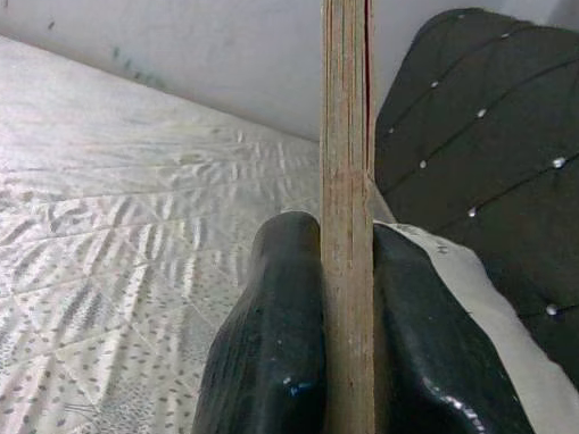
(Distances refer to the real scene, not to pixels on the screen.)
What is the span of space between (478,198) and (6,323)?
81.9 centimetres

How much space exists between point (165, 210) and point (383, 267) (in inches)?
32.69

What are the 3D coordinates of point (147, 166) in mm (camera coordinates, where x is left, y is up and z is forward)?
(298, 106, 987)

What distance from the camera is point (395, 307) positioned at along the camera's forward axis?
0.07 meters

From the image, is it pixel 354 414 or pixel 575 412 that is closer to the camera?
pixel 354 414

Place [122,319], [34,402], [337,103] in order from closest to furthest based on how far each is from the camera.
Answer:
1. [337,103]
2. [34,402]
3. [122,319]

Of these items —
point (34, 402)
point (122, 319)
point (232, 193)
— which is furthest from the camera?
point (232, 193)

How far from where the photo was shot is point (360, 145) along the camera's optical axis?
7.8 cm

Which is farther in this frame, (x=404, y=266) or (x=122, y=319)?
(x=122, y=319)

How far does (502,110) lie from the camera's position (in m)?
0.93

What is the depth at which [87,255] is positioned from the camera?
2.248ft

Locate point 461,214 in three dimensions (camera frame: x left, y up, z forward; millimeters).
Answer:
(-362, 6, 962)

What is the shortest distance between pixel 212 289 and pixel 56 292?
218 mm

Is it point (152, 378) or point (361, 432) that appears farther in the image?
point (152, 378)

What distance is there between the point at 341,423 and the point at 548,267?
2.535 feet

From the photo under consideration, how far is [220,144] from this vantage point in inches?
48.48

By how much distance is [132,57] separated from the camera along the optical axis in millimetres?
1405

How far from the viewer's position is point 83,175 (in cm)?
86.5

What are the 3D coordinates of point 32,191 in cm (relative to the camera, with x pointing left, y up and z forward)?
(41.8, 4.2, 76.8)

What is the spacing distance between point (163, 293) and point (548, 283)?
0.59 m

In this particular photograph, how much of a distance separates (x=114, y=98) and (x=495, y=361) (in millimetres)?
1321

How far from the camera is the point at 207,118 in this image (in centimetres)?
135.9

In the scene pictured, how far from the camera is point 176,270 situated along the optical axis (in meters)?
0.73
